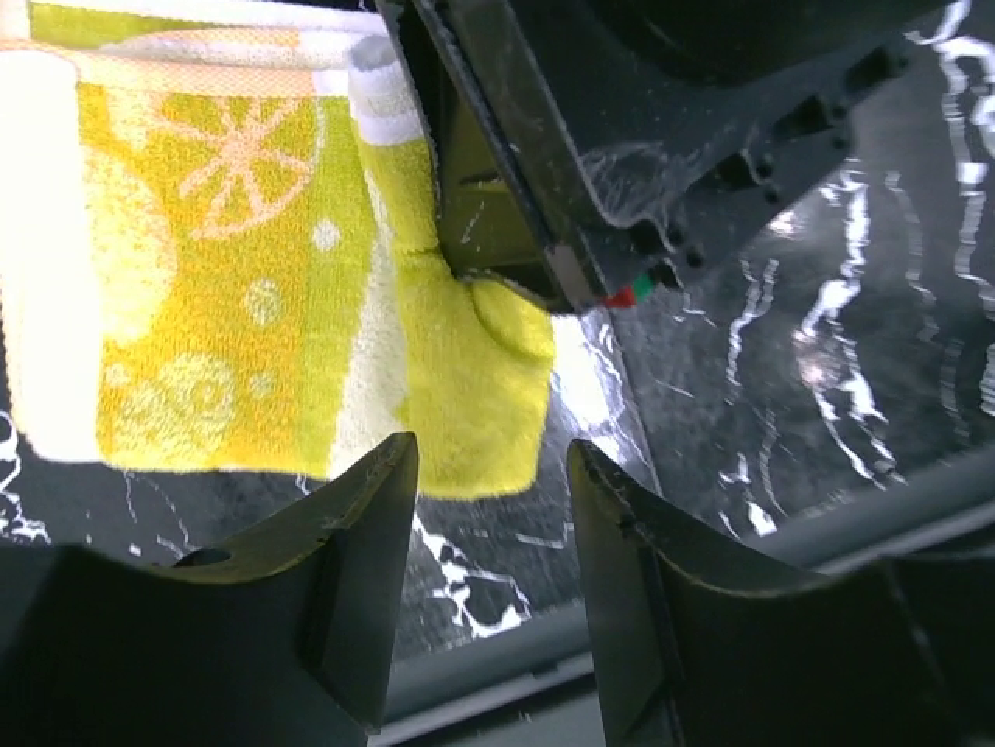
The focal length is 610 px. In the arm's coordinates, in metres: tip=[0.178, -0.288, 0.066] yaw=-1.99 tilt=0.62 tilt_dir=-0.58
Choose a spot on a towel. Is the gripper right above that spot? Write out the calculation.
Towel: at (233, 296)
Where the gripper would land: (482, 420)
Error right in the picture ≈ -0.070 m
Error up in the picture ≈ 0.035 m
Picture right, in the arm's axes = (cos(yaw), sin(yaw)) = (cos(-1.99), sin(-1.99)) = (-0.407, -0.913)
Picture up, in the arm's axes = (-sin(yaw), cos(yaw)) = (0.913, -0.407)
Move = error right · picture right + error up · picture up = -0.070 · (-0.407, -0.913) + 0.035 · (0.913, -0.407) = (0.060, 0.050) m
Target = tip + move = (0.178, -0.288) + (0.060, 0.050) = (0.238, -0.238) m
Distance to move = √(0.060² + 0.050²) = 0.078 m
Lined up (within 0.02 m)? 0.078 ≥ 0.02, so no
